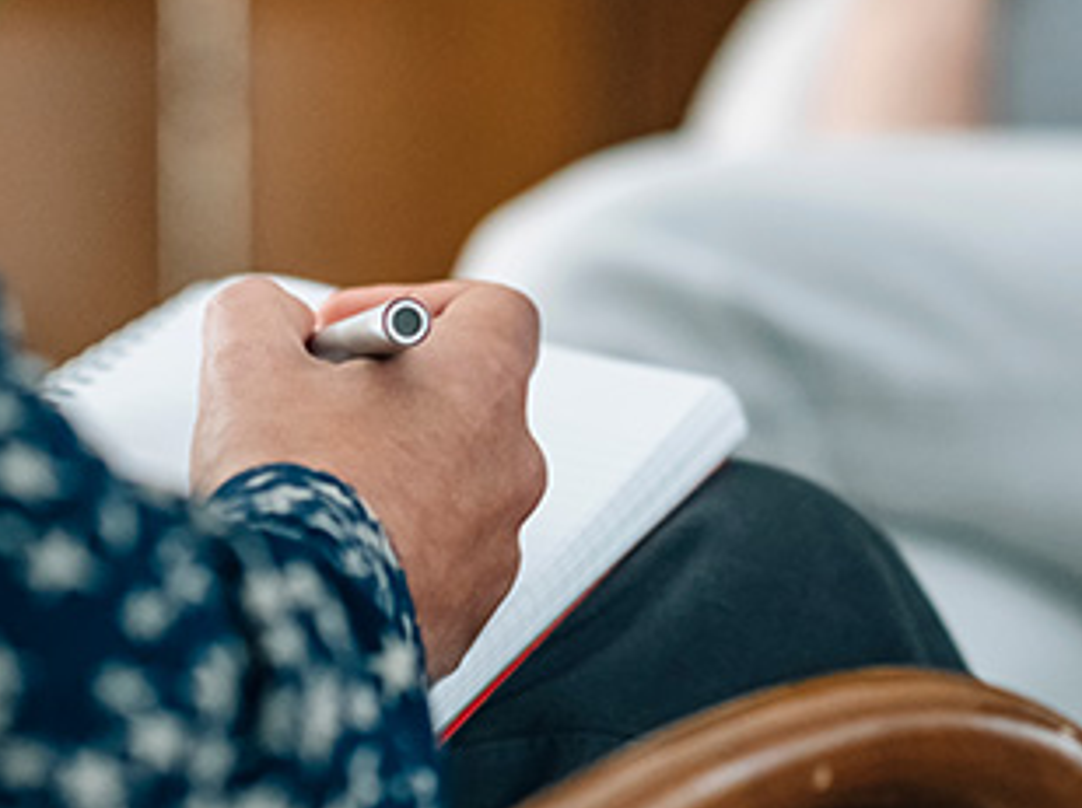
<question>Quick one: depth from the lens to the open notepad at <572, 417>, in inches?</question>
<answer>39.1 in</answer>
